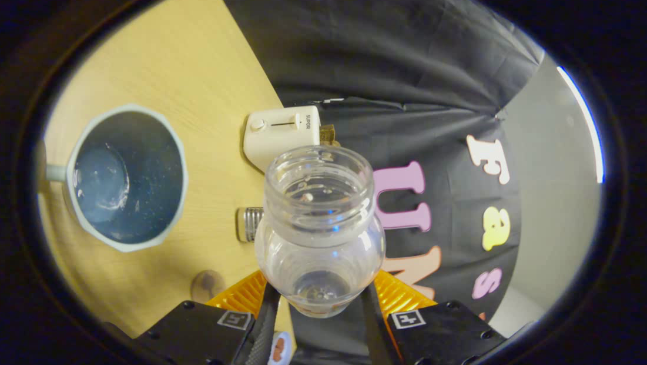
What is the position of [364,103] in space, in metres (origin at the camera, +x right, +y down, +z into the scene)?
(0.214, -0.482, 0.936)

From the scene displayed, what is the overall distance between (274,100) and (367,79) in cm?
48.2

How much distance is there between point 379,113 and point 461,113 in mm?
535

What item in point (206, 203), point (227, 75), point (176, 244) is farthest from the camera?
point (227, 75)

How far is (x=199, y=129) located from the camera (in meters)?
0.247

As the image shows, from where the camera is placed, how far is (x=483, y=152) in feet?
2.601

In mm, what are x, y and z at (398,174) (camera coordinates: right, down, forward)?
(334, -44, 820)

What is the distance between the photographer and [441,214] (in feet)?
2.390

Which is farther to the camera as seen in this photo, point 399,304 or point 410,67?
point 410,67

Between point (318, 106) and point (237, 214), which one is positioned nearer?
point (237, 214)

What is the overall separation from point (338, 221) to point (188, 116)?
0.284m

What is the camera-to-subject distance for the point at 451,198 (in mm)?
746

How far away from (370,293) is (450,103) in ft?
3.905

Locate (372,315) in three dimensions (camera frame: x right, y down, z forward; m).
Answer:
(0.026, 0.079, 0.075)

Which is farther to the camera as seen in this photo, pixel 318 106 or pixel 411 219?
pixel 318 106

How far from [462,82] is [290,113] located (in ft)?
3.107

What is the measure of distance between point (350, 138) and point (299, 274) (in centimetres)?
88.6

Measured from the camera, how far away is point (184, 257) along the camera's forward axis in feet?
0.591

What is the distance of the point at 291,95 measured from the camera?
36.34 inches

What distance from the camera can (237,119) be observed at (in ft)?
1.236

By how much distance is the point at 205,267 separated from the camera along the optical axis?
215mm

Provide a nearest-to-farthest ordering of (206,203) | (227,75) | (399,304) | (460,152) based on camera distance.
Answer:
(399,304) < (206,203) < (227,75) < (460,152)

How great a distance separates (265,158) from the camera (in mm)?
391
